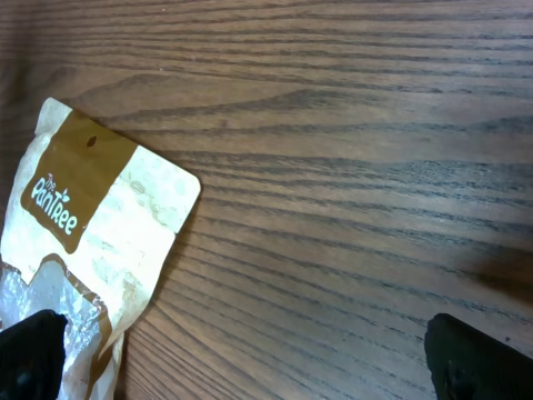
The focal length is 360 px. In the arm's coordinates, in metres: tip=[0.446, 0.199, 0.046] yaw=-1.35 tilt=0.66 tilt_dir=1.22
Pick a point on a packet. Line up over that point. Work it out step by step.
Packet: at (103, 199)
Spot straight below the gripper: (328, 279)
Gap right in the image ≈ -0.117 m
Gap up in the image ≈ 0.025 m
Image right, in the arm's axes = (cos(yaw), sin(yaw)) = (cos(-1.35), sin(-1.35)) = (0.219, -0.976)
Image up, in the arm's axes = (-sin(yaw), cos(yaw)) = (0.976, 0.219)
Move = gap right × image right + gap up × image up = -0.117 × (0.219, -0.976) + 0.025 × (0.976, 0.219) = (-0.001, 0.120) m
New position = tip + move = (0.446, 0.199) + (-0.001, 0.120) = (0.445, 0.319) m
Length of the move = √((-0.001)² + 0.120²) = 0.120 m
Lined up before the move (within 0.02 m)? 0.120 ≥ 0.02, so no
